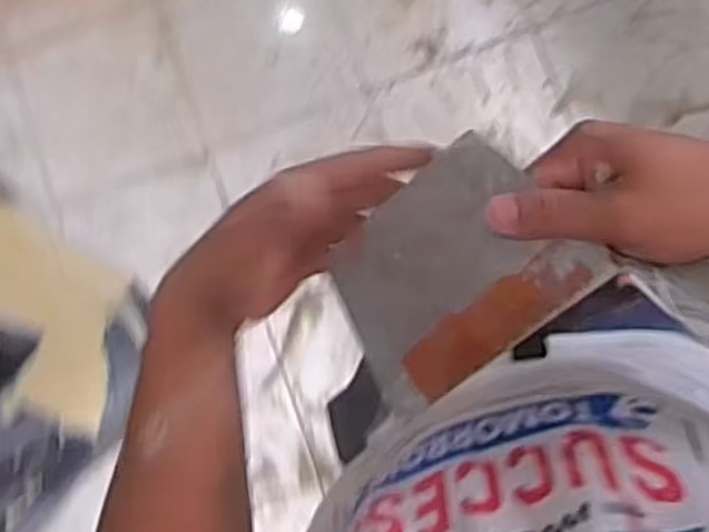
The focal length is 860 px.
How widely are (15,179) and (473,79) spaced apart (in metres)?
0.810

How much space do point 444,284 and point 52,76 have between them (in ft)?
3.921

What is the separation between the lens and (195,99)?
57.82 inches

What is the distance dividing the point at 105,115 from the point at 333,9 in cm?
43.8

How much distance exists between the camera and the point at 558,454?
396 millimetres

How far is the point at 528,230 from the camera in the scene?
41.0 centimetres

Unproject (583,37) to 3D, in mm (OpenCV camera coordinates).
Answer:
(377, -380, 1423)

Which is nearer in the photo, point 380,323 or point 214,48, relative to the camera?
point 380,323

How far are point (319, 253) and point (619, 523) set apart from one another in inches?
8.43

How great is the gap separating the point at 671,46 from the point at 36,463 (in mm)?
1204

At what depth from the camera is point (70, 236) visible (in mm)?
1484

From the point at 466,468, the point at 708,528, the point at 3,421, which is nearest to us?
the point at 708,528

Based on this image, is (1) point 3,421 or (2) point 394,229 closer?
(2) point 394,229

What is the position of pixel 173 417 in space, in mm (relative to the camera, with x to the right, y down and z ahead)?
(-98, 81, 463)

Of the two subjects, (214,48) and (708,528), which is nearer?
(708,528)

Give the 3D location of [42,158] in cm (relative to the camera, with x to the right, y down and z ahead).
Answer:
(-55.0, -18.9, 146.2)

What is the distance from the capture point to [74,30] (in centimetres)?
146.9

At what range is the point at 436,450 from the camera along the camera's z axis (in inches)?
17.23

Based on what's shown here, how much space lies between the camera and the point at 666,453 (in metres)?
0.391

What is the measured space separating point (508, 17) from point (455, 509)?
1168mm

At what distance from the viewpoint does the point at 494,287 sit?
0.435 meters

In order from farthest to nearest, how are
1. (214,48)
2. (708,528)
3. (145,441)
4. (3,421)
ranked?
(214,48)
(3,421)
(145,441)
(708,528)

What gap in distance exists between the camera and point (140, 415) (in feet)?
1.535
